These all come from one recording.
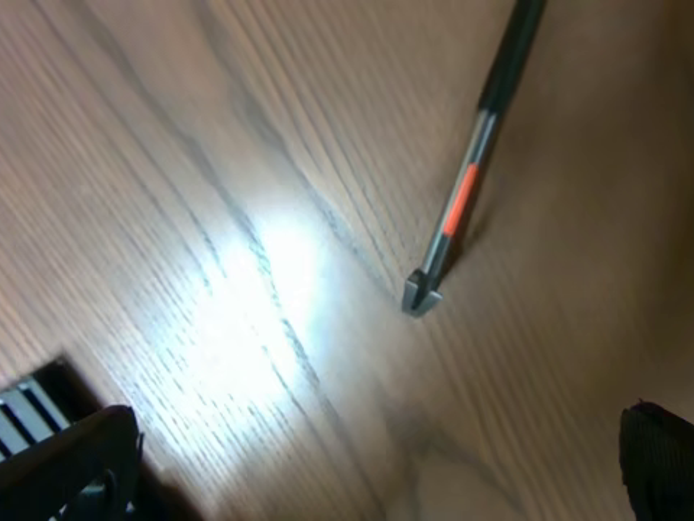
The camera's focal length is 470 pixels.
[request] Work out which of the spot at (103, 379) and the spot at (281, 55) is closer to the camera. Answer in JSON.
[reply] {"estimate": "spot at (281, 55)"}
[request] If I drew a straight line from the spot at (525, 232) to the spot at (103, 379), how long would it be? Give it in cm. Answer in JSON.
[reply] {"estimate_cm": 27.1}
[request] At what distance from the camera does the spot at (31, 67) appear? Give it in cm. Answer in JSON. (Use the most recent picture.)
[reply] {"estimate_cm": 26.6}
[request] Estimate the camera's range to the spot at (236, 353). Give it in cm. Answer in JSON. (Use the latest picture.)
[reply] {"estimate_cm": 28.8}
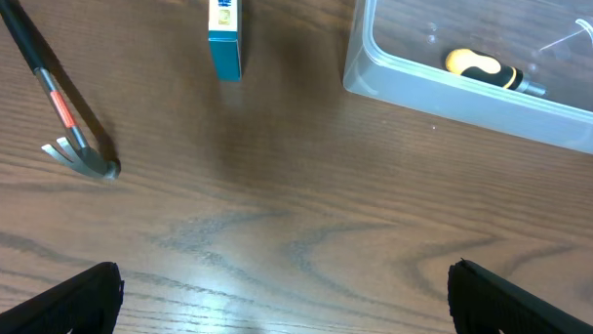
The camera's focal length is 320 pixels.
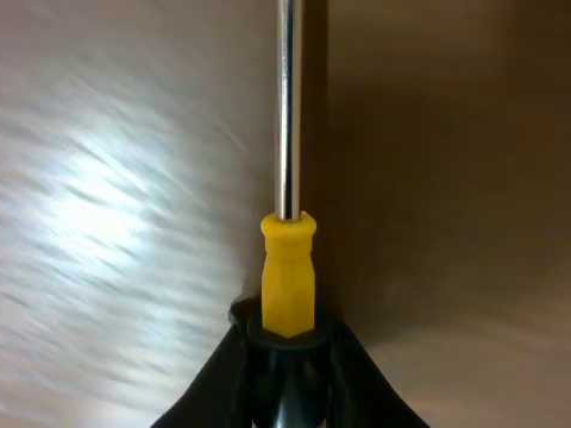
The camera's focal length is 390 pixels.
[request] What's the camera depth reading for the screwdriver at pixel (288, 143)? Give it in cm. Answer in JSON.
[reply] {"estimate_cm": 7.0}
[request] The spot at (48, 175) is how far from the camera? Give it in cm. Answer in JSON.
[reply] {"estimate_cm": 8.0}
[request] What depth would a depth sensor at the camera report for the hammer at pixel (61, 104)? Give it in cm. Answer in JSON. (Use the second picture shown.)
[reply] {"estimate_cm": 24.9}
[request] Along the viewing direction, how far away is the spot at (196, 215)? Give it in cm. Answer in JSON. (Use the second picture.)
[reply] {"estimate_cm": 28.1}
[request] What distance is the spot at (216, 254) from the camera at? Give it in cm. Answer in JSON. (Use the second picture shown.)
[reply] {"estimate_cm": 28.0}
